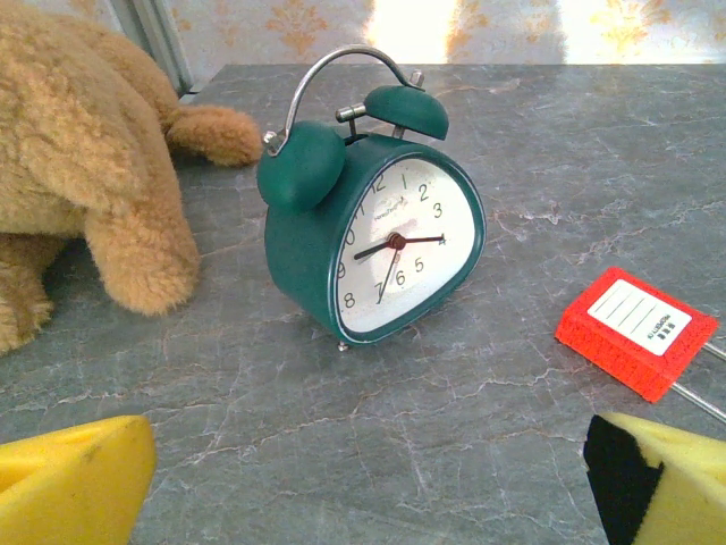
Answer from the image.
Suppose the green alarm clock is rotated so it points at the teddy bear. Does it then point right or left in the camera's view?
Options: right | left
left
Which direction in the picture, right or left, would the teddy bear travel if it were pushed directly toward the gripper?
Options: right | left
right
